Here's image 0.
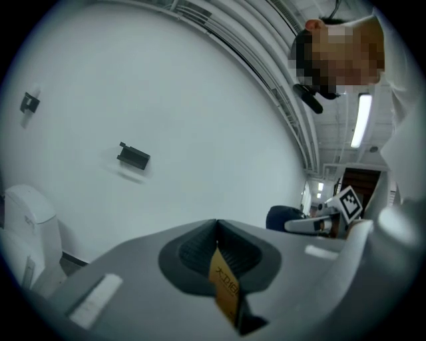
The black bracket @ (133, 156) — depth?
Approx. 49.9 cm.
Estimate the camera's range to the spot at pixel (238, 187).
Approx. 101.3 cm.
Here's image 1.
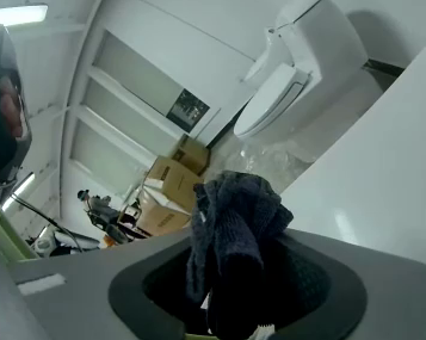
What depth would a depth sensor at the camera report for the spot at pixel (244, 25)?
Approx. 182.3 cm.
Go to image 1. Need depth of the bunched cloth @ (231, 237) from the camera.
Approx. 7.6 cm.
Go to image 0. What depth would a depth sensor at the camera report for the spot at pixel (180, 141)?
Approx. 67.5 cm.
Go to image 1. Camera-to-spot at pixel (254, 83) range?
Approx. 164.5 cm.
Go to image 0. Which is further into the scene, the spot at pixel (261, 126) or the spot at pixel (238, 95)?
The spot at pixel (261, 126).
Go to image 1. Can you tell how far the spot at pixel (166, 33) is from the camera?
Approx. 209.7 cm.
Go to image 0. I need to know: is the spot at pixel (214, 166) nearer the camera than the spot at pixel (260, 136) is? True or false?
True.
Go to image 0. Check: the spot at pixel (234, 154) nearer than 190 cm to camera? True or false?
True.
